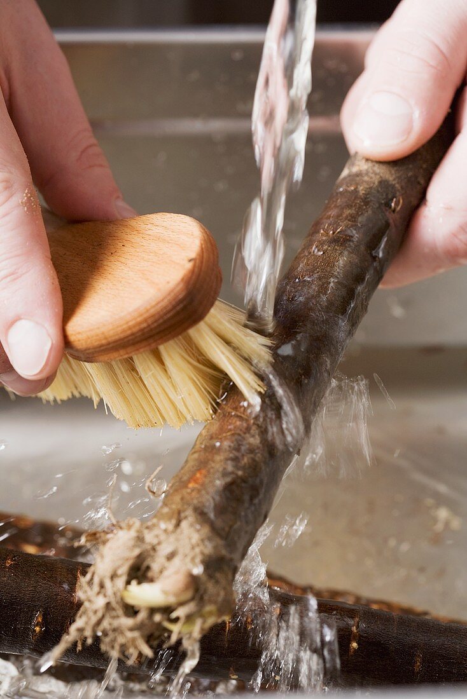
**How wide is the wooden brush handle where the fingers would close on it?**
4 centimetres.

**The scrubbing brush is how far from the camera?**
27 centimetres.

